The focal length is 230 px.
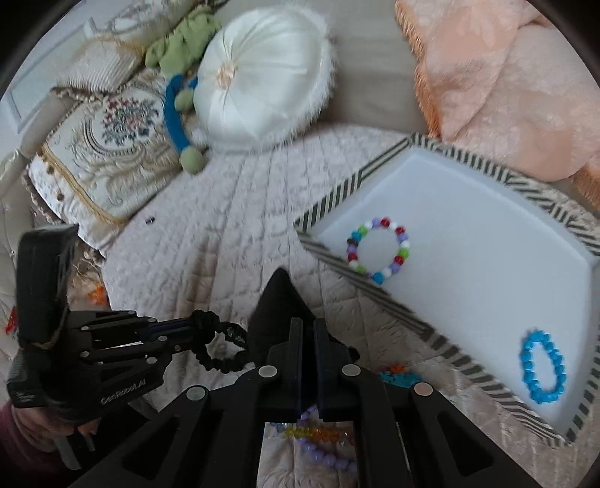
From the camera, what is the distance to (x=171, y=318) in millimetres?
237

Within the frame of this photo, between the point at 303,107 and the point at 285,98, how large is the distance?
0.116 feet

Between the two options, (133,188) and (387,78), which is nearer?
(387,78)

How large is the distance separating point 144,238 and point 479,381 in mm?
528

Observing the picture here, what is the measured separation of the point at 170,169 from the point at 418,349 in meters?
0.624

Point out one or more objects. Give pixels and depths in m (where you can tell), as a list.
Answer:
- embroidered cushion (113, 150)
- peach fringed pillow (506, 83)
- blue bead bracelet (542, 370)
- multicolored bead bracelet (379, 250)
- white satin round pillow (263, 86): 0.319 m

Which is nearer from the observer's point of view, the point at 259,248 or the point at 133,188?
the point at 259,248

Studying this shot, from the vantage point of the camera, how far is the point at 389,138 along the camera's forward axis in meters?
0.354

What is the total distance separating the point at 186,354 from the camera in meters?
0.202

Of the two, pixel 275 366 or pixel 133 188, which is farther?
pixel 133 188

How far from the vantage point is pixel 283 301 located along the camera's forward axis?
0.527ft

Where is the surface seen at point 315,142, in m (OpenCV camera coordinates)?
(0.025, -0.232, 0.387)

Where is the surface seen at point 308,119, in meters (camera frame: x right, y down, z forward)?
(0.012, -0.259, 0.350)

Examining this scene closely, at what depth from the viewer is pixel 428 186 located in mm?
241

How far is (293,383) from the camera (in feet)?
0.234

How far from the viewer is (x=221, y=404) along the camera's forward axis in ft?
0.201

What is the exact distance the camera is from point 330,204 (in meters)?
0.231

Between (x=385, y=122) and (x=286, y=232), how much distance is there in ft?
1.129
